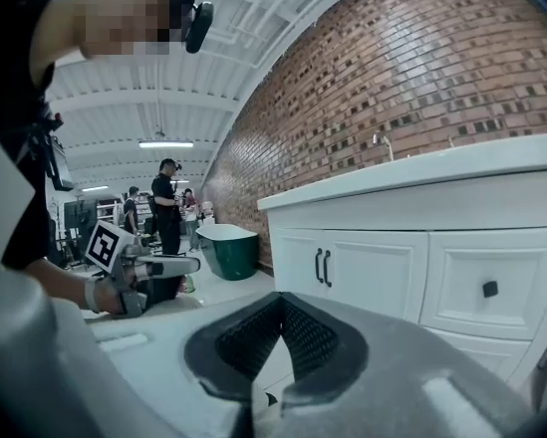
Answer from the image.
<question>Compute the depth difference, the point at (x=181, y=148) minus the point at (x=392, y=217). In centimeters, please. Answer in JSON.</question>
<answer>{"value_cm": 331}</answer>
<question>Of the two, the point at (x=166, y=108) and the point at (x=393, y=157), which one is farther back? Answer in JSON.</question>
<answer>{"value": "point at (x=166, y=108)"}</answer>
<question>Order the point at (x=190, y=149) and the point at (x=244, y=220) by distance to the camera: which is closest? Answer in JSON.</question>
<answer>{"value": "point at (x=244, y=220)"}</answer>
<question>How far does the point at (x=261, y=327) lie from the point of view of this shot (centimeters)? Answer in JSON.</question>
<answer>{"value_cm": 8}</answer>
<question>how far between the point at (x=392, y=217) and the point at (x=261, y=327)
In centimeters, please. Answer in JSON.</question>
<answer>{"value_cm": 35}</answer>
